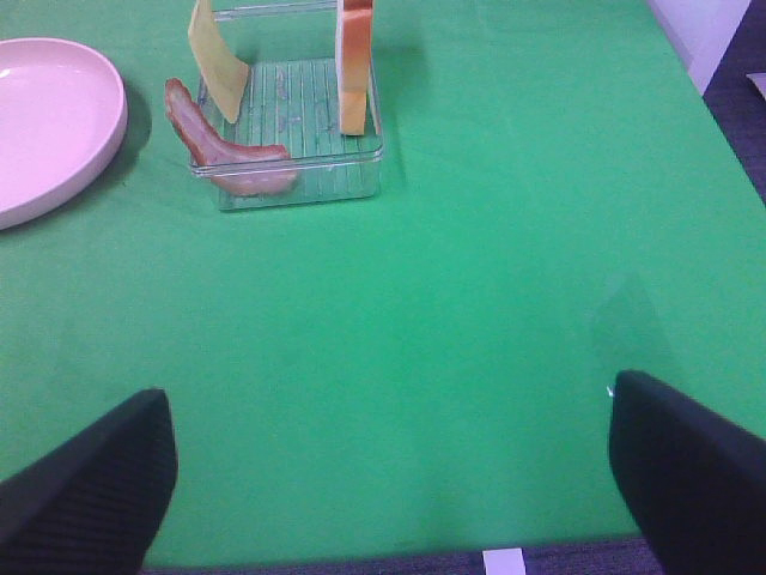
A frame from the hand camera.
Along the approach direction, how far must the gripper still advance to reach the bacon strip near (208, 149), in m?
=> 0.320 metres
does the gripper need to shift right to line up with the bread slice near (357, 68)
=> nope
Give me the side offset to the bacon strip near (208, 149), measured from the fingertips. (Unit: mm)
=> 114 millimetres left
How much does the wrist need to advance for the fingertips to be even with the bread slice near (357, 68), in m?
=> 0.351 metres
